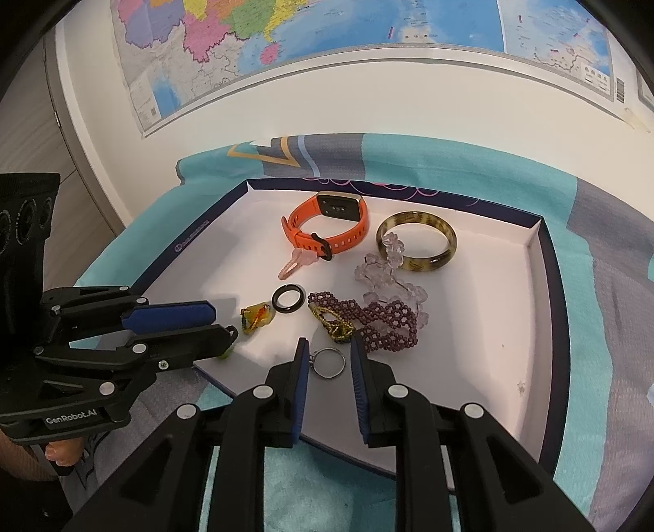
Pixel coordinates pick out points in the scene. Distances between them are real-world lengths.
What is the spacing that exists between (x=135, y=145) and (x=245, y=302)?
77.2 cm

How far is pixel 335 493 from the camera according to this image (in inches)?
3.44

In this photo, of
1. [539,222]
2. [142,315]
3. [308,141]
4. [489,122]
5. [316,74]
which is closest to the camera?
[142,315]

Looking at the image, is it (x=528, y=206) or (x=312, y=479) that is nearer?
(x=312, y=479)

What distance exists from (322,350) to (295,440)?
7.3 centimetres

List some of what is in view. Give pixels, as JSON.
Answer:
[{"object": "thin silver ring", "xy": [315, 362]}]

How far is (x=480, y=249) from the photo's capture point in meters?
0.17

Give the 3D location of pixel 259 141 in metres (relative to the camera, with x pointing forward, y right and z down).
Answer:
(0.330, -0.106, -0.216)

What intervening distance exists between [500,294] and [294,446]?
0.15 meters

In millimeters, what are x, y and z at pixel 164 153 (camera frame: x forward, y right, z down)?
(480, -424, -333)

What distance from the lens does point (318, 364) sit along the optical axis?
135 mm

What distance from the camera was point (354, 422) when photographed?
4.33 inches

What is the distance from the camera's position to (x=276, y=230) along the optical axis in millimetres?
226

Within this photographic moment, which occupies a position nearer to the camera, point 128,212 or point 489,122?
point 489,122

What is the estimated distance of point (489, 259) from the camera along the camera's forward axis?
15.8 cm

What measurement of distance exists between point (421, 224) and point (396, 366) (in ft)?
0.41

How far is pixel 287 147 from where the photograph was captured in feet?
1.01

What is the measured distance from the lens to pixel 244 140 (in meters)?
0.35
